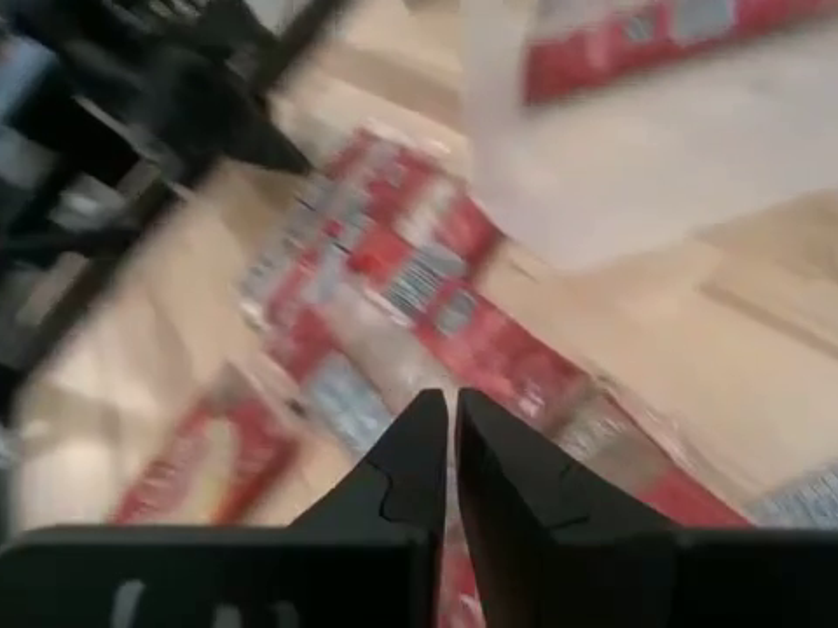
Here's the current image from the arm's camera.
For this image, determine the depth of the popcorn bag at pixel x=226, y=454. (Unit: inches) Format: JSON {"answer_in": 13.7}
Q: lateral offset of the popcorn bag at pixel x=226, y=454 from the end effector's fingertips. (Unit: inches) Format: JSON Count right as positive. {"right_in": -4.6}
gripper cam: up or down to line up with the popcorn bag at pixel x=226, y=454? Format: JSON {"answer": "down"}
